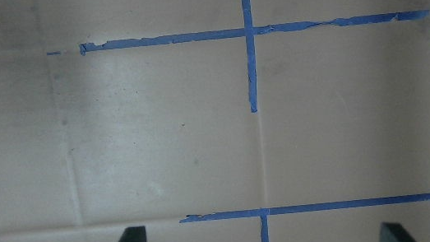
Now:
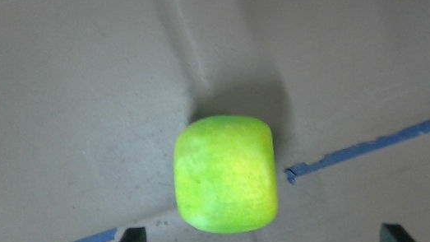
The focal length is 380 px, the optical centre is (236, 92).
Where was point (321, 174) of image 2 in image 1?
[103, 54]
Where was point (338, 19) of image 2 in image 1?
out of view
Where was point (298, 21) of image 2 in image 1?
out of view
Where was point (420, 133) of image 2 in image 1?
[171, 43]
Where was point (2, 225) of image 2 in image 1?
out of view
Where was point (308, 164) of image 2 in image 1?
[96, 45]
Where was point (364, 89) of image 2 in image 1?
[139, 4]
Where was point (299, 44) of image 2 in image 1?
out of view
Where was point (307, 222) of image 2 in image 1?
[90, 87]
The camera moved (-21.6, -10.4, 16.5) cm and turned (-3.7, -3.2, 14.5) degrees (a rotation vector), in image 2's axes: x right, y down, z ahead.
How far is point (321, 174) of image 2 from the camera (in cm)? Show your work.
Same point in image 1: (103, 54)
Lens distortion: small
Without the rotation = (103, 54) rotated by (3.7, 3.2, -14.5) degrees = (117, 62)
Shift in x = 117 − 321 = -204 px
Pixels from centre = 117 − 236 = -119 px
Depth = (focal length × move right − pixels from centre × move ahead) / shift = (380 × (-21.6) − (-119) × 16.5) / (-204) = (-8208 − (-1963.5)) / (-204) = -6244.5 / (-204) = 30.6 cm
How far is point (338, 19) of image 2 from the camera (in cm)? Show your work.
Same point in image 1: out of view, so can't triangulate
Depth ≈ 27.6 cm
